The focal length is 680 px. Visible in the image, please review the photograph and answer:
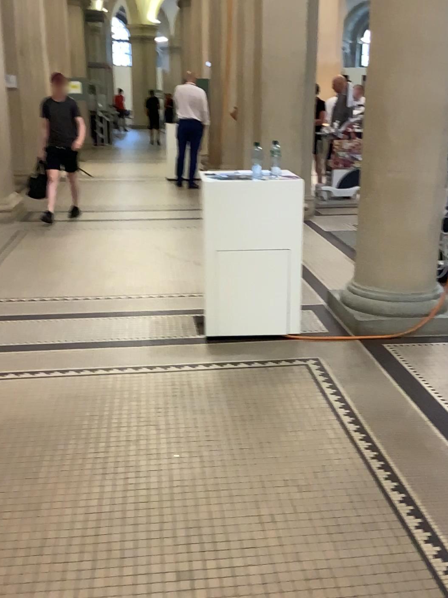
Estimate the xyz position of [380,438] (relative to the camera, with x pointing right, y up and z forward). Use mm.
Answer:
(685, -612, 3008)

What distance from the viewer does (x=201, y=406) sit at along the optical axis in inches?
130

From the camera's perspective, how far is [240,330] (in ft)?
13.7

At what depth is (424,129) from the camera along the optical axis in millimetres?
4036

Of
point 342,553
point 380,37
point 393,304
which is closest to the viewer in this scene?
point 342,553

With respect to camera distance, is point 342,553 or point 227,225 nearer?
point 342,553

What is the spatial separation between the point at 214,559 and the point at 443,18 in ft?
10.5

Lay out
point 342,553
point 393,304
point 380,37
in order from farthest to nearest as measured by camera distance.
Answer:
point 393,304 > point 380,37 > point 342,553

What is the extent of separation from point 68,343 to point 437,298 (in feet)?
7.81

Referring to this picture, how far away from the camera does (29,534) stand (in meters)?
2.34

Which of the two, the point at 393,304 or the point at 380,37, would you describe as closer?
the point at 380,37

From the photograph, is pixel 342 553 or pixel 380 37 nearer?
pixel 342 553

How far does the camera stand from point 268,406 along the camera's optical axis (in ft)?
10.9

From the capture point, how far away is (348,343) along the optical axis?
4168mm

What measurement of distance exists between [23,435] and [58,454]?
25cm

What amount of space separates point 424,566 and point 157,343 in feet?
7.36

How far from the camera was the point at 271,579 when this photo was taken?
7.02 ft

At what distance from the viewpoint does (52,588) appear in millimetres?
2092

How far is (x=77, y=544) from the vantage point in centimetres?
229

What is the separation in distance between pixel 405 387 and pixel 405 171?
4.54 ft

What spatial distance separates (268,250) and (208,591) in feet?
7.67

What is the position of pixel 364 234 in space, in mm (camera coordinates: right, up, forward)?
(905, 414, 4382)

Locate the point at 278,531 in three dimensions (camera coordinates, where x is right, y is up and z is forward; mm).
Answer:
(187, -799, 2373)
